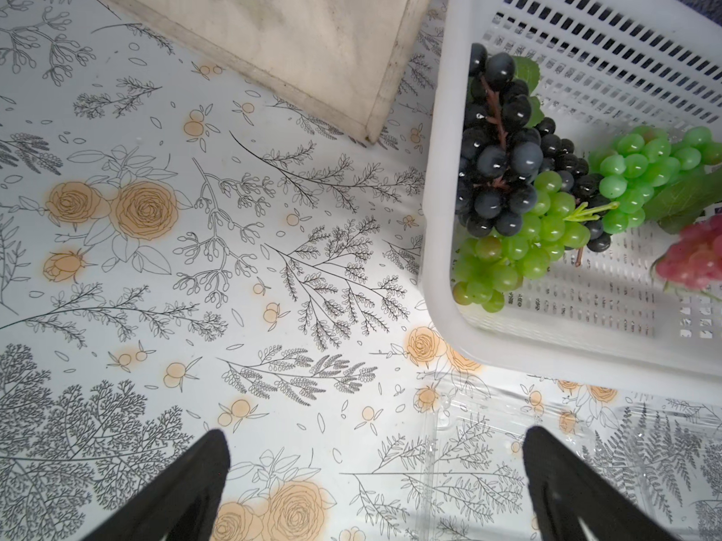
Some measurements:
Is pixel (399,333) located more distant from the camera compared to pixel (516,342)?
yes
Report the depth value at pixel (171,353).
Looks like 0.205 m.
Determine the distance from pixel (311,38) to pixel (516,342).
Straight line: 0.229 m.
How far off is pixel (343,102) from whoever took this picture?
About 0.243 m.
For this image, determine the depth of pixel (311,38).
It's 0.217 m away.
